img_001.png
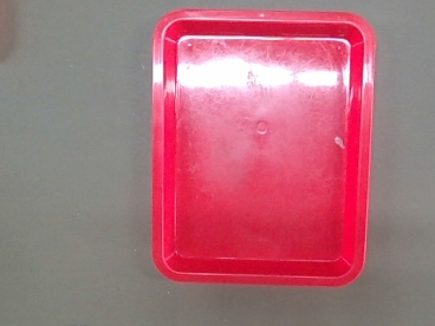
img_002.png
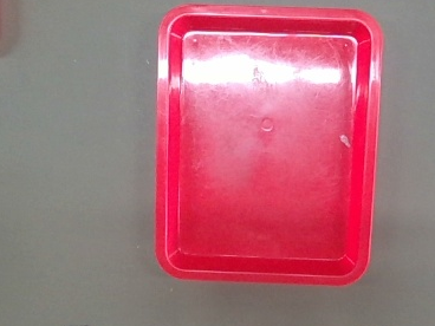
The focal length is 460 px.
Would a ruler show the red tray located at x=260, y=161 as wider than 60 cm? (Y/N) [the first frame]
N
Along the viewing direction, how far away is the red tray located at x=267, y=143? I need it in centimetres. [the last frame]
57.6 cm
